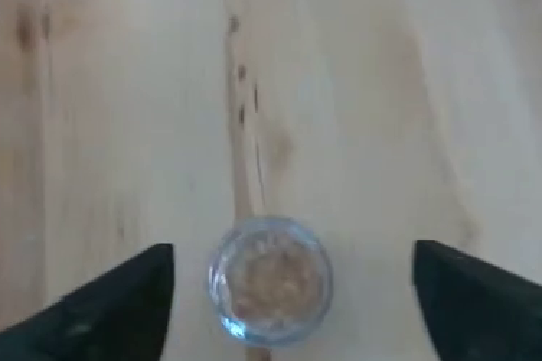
To bring the jaws onto the toppled jar vertically in the wrist view, the gripper should travel 5.1 centimetres down.
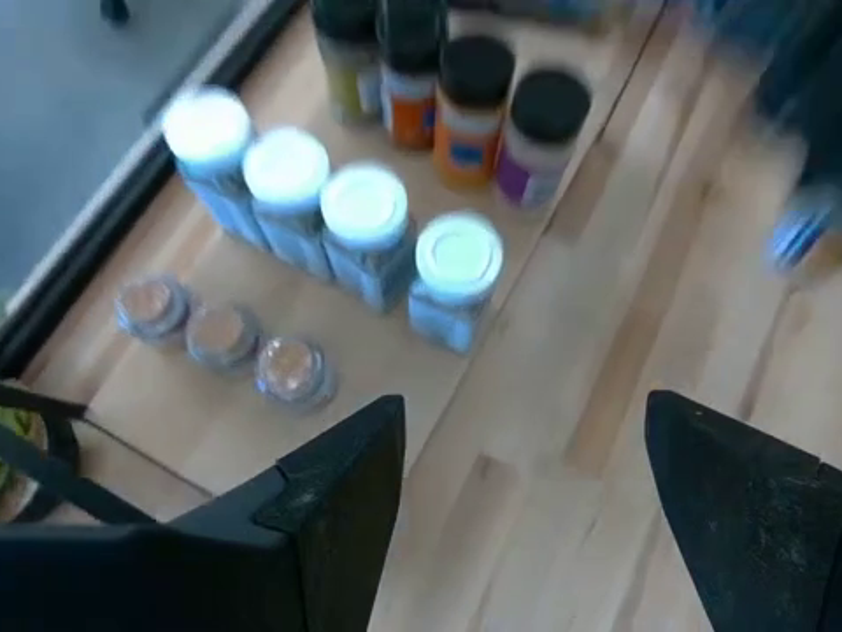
To bring the jaws onto the lid near 478,60 vertically in the wrist view, the gripper should travel 8.4 centimetres up.
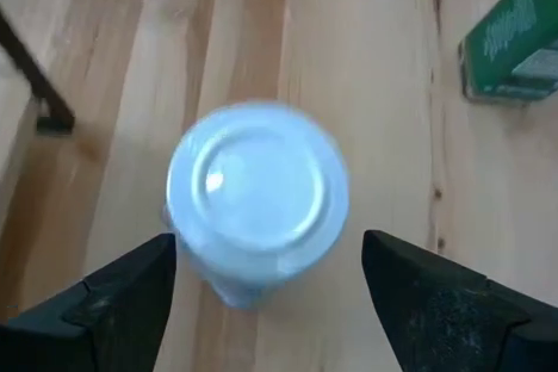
To bring the jaws onto the white-lidded jar near 258,194 vertically in the wrist view, the gripper should travel 2.1 centimetres up.
